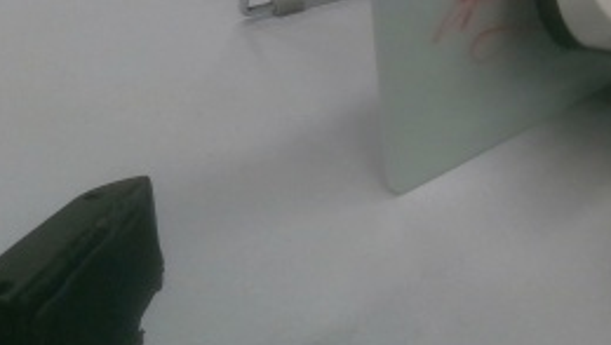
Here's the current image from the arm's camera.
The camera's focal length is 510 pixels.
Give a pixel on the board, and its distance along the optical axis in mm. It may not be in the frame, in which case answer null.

[452, 59], 187 mm

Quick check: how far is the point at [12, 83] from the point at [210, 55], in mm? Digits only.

88

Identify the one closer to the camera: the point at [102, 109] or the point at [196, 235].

point at [196, 235]

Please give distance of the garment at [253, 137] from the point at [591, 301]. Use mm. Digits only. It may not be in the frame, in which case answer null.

null

